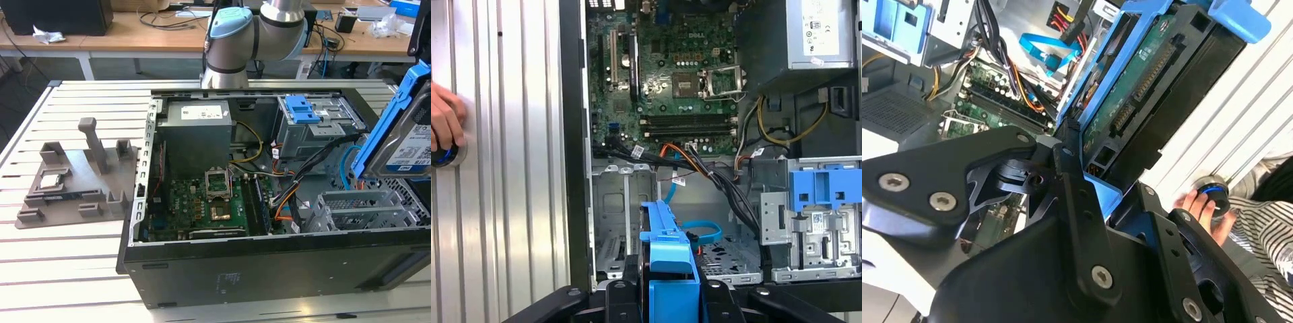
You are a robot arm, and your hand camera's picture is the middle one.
(1) The empty drive cage located at [620, 228] is how far from the camera?
(a) 69 centimeters
(b) 30 centimeters
(c) 46 centimeters
Solution: c
(2) How far off is the spot at pixel [511, 124] from whoever took this picture?
(a) 27 centimeters
(b) 45 centimeters
Solution: b
(3) Could you estimate how far the spot at pixel [854, 130] is from the camera?
(a) 15 centimeters
(b) 7 centimeters
(c) 32 centimeters
Solution: c
(4) Depth of the spot at pixel [667, 183] from the viewer?
(a) 159 centimeters
(b) 21 centimeters
(c) 41 centimeters
(d) 81 centimeters
Solution: c
(5) In terms of depth, which comes first from the camera: the spot at pixel [825, 248] or the spot at pixel [534, 138]?
(a) the spot at pixel [534, 138]
(b) the spot at pixel [825, 248]
Solution: b
